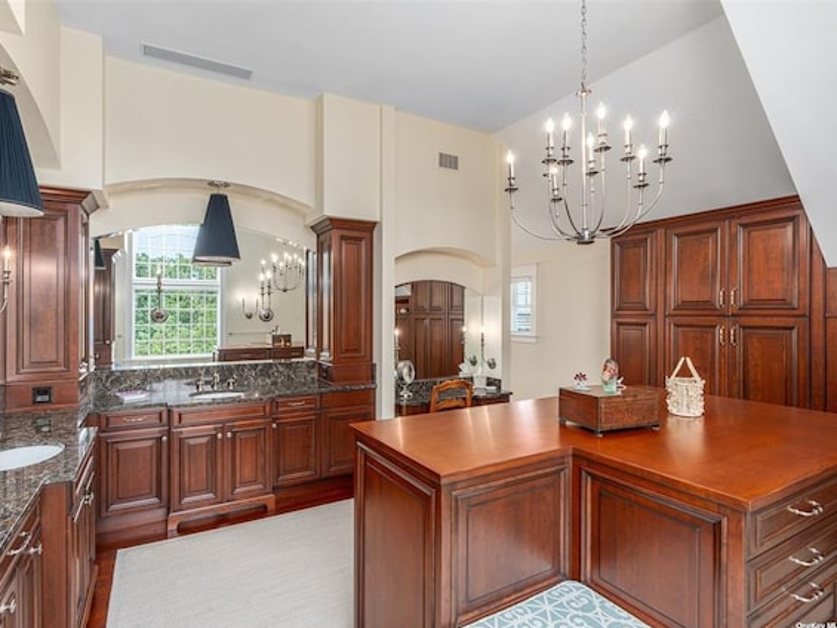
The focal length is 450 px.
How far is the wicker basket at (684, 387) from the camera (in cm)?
238.3
